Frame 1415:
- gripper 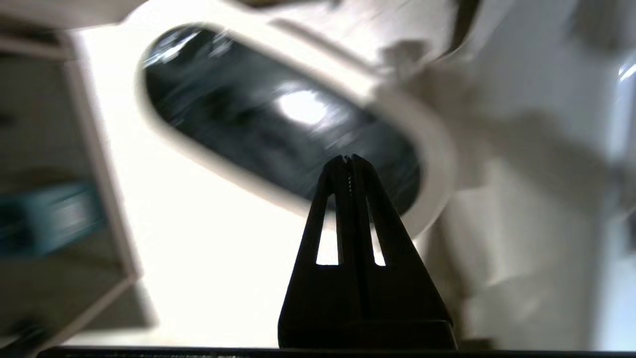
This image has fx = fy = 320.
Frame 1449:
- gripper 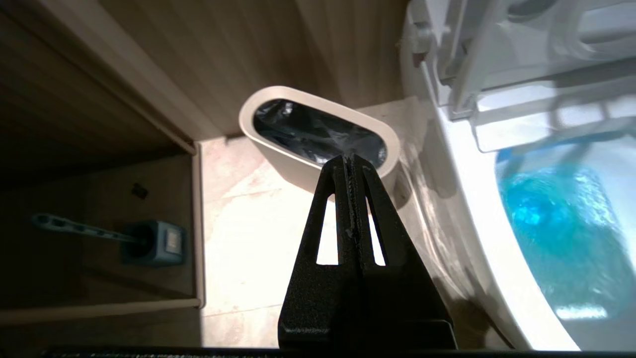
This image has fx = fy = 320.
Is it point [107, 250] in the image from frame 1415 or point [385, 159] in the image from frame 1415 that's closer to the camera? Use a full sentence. When point [107, 250] in the image from frame 1415 and point [385, 159] in the image from frame 1415 are compared by distance to the camera, the closer is point [385, 159] in the image from frame 1415.
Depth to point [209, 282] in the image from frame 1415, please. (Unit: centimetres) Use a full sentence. In camera coordinates, point [209, 282] in the image from frame 1415 has a depth of 68 cm.
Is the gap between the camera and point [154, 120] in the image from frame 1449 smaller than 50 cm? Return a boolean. false
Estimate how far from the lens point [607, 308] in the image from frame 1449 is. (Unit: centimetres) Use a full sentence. Relative to the camera, point [607, 308] in the image from frame 1449 sits at a depth of 51 cm.
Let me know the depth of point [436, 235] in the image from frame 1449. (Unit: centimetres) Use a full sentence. Point [436, 235] in the image from frame 1449 has a depth from the camera of 77 cm.
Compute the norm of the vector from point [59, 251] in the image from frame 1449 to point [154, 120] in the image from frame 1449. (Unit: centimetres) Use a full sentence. Point [59, 251] in the image from frame 1449 and point [154, 120] in the image from frame 1449 are 58 cm apart.
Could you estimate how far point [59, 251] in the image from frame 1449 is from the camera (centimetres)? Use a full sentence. The depth of point [59, 251] in the image from frame 1449 is 100 cm.
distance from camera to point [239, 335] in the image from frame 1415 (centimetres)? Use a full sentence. The camera sees point [239, 335] in the image from frame 1415 at a depth of 70 cm.
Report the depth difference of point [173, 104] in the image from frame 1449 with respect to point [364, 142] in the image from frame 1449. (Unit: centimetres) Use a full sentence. Relative to the camera, point [173, 104] in the image from frame 1449 is deeper than point [364, 142] in the image from frame 1449 by 12 cm.
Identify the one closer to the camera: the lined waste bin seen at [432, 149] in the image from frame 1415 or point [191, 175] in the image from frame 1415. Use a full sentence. Between point [191, 175] in the image from frame 1415 and the lined waste bin seen at [432, 149] in the image from frame 1415, the nearer to the camera turns out to be the lined waste bin seen at [432, 149] in the image from frame 1415.
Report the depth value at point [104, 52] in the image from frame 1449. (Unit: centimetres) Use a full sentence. The distance from the camera to point [104, 52] in the image from frame 1449 is 62 cm.
